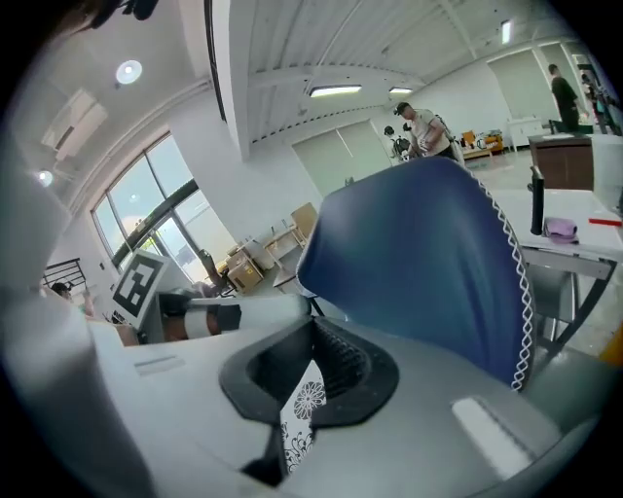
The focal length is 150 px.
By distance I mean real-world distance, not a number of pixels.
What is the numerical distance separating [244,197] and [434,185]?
3.445 metres

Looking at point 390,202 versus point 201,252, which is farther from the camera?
point 201,252

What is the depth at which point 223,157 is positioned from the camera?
266.6 centimetres

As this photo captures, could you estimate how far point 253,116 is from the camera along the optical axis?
1.922 metres

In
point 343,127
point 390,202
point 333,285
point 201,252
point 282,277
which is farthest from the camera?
point 343,127

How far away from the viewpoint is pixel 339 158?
368.4 centimetres

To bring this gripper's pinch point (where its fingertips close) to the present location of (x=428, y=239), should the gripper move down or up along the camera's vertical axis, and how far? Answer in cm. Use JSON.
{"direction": "up", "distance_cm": 6.0}

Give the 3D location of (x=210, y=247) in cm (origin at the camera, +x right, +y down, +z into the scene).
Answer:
(-242.1, 3.0, 303.0)

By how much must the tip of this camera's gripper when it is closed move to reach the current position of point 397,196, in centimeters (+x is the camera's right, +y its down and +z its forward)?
(10.5, -11.1, 4.8)

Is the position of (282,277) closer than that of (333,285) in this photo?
No

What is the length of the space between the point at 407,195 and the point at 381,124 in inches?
239.90

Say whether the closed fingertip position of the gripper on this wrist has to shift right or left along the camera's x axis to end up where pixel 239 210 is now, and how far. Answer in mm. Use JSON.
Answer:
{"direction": "left", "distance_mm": 1620}

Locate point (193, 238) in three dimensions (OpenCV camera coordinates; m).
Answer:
(-2.829, -0.176, 2.872)

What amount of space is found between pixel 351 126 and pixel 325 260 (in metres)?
5.043

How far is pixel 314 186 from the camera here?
3505mm

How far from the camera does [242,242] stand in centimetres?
291.5

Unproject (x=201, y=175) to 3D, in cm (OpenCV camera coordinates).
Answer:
(-246.8, -156.0, 259.0)

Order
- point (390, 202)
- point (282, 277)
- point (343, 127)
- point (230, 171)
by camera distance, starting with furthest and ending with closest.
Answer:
point (343, 127) > point (230, 171) > point (282, 277) > point (390, 202)

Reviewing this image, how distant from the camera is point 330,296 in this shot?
0.374 meters

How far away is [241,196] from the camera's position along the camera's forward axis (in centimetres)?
294.8

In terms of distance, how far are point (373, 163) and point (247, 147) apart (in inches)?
142.84

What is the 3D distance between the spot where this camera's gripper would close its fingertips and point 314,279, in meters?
0.263

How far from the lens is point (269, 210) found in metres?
3.181

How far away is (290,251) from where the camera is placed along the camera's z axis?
126.75 inches

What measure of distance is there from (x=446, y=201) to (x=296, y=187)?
139.81 inches

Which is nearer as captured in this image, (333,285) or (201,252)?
(333,285)

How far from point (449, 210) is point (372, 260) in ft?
0.410
